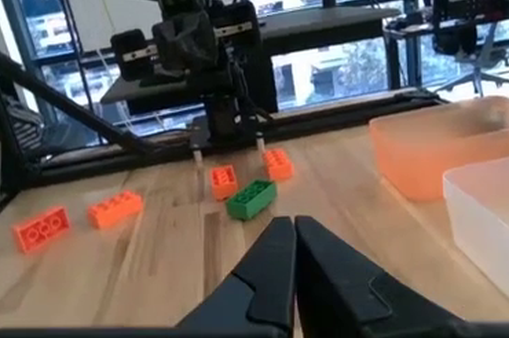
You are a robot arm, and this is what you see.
At what distance from the camera does the green block at x=255, y=197 appear in centimeters?
Around 52.3 cm.

So is the orange tub at x=414, y=154 left of the fingers, or right of them?
Right.

Which side of the fingers is the green block at x=255, y=197 on, and how far over in centimeters?
Left: 1.0 cm.

